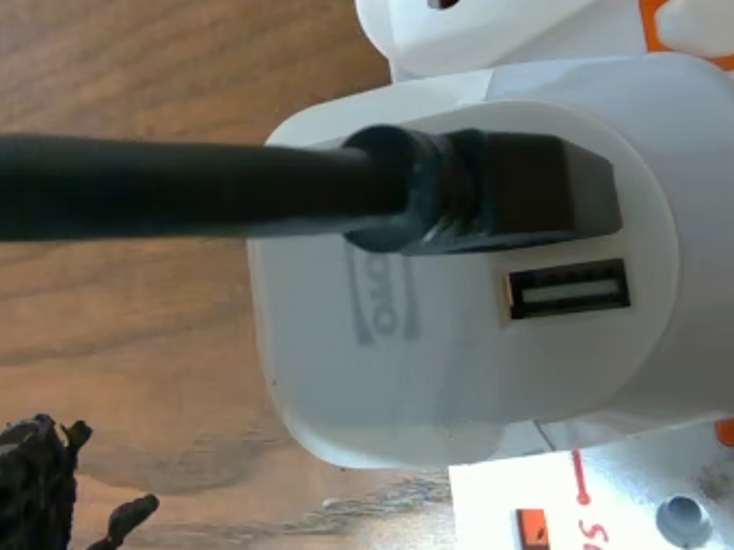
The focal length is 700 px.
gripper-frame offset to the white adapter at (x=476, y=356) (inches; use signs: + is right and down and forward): (+0.4, -0.8, -0.2)
